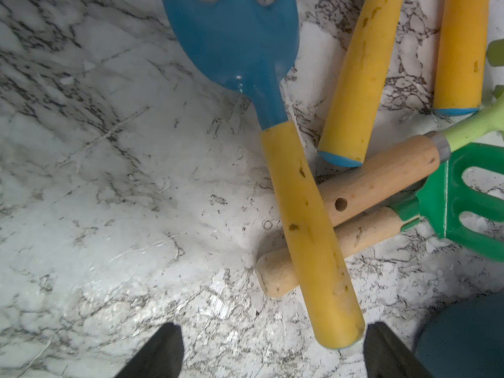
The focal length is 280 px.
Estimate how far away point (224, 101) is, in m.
0.14
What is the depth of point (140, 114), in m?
0.12
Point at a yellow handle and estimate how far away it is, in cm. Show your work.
Location: (319, 265)
Endpoints: (276, 125), (345, 346)
Apparent size = √((345 − 276)² + (346 − 125)²) = 232 px
Actual size ≈ 9.7 cm
Distance = focal length × actual size ÷ apparent size = 280 × 9.7 ÷ 232 = 11.7 cm
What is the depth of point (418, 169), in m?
0.15
